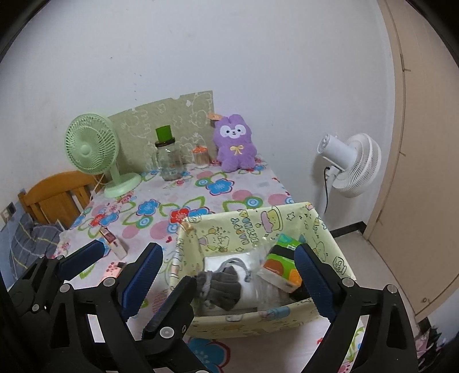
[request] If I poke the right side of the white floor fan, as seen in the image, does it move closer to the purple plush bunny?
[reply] yes
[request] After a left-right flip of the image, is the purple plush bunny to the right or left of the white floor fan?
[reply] right
